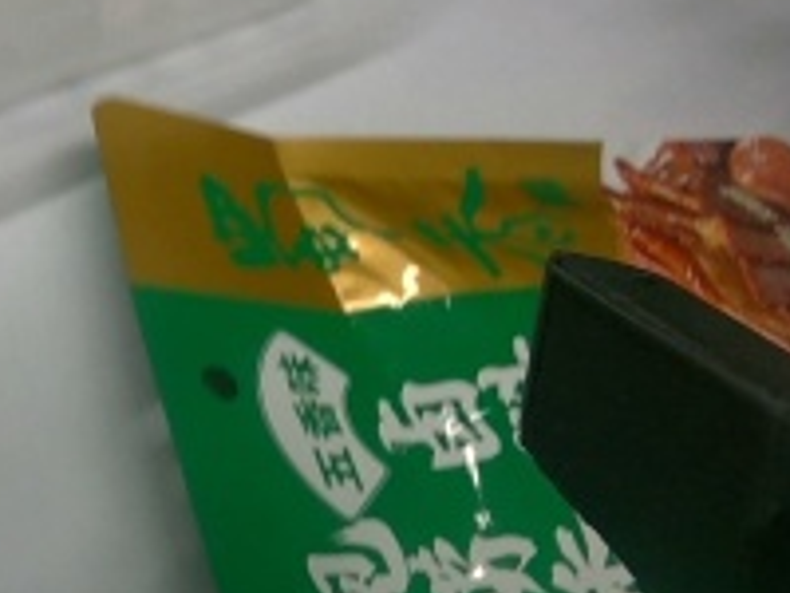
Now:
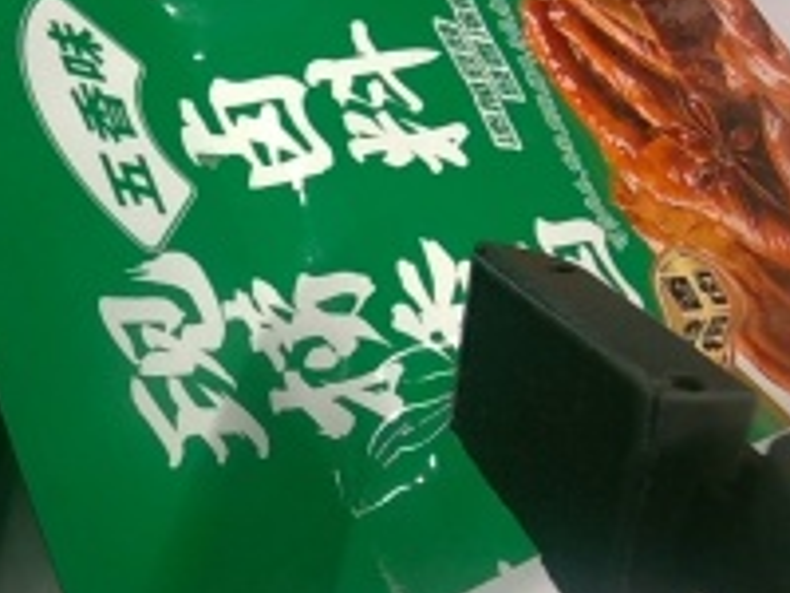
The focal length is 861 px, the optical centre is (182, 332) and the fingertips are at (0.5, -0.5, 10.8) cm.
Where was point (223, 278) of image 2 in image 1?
[409, 539]
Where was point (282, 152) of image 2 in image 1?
[459, 440]
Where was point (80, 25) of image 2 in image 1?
[302, 353]
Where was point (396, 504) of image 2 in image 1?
out of view
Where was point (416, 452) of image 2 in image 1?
out of view
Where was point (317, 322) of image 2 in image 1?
[489, 575]
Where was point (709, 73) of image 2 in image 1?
out of view
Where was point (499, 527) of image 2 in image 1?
out of view
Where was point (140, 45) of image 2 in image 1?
[347, 362]
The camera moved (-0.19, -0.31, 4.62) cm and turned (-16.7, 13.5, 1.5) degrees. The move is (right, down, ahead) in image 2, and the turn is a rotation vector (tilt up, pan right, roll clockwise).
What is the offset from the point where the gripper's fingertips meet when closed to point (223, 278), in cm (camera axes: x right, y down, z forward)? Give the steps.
Match in image 1: (409, 539)
Lens distortion: small, but the shift is too small to rely on once the turn is undone
Estimated depth ~ 11.8 cm
Right of the camera = (x - centre x) * depth / focal length = (223 - 182) * 11.8 / 861 = 0.6 cm
Down from the camera = (y - centre y) * depth / focal length = (278 - 332) * 11.8 / 861 = -0.7 cm
From the fingertips = (right, down, depth) - fingertips = (0.6, -0.7, 11.8) - (0.5, -0.5, 10.8) = (0.1, -0.2, 1.0) cm
Is that point where the fingertips would close? maybe
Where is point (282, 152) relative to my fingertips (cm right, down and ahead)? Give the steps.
Match in image 1: (459, 440)
Lens distortion: small
Without the rotation = (459, 440) rotated by (16.7, -13.5, -1.5) degrees = (246, 182)
Parallax in x = 246 - 282 = -36 px
Pixels from centre = 246 - 182 = 64 px
Depth = (focal length * move right - pixels from centre * move ahead) / parallax = (861 * (-0.19) - 64 * 4.62) / (-36) = (-163.59 - 295.68) / (-36) = -459.27 / (-36) = 12.8 cm
Right of the camera = (x - centre x) * depth / focal length = (282 - 182) * 12.8 / 861 = 1.5 cm
Down from the camera = (y - centre y) * depth / focal length = (152 - 332) * 12.8 / 861 = -2.7 cm
From the fingertips = (right, down, depth) - fingertips = (1.5, -2.7, 12.8) - (0.5, -0.5, 10.8) = (1.0, -2.2, 2.0) cm
Is that point where the fingertips would close? no
